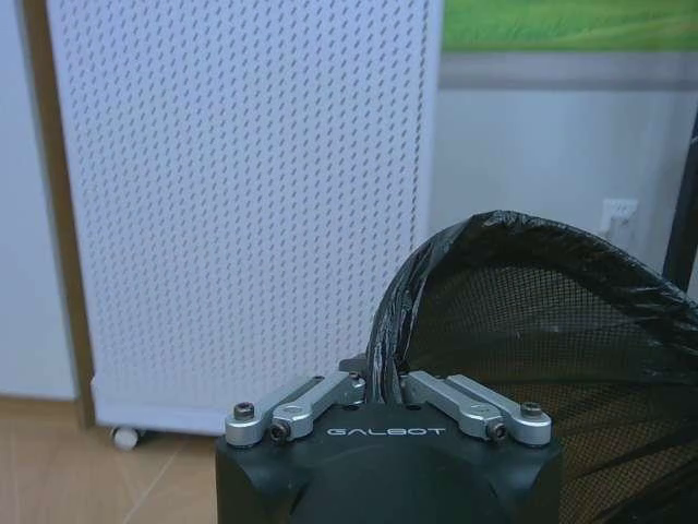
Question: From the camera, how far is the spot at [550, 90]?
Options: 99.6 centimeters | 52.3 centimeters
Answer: 99.6 centimeters

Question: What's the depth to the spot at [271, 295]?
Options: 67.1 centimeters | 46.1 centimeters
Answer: 67.1 centimeters

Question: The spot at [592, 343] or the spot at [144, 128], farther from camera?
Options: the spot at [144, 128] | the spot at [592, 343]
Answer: the spot at [144, 128]

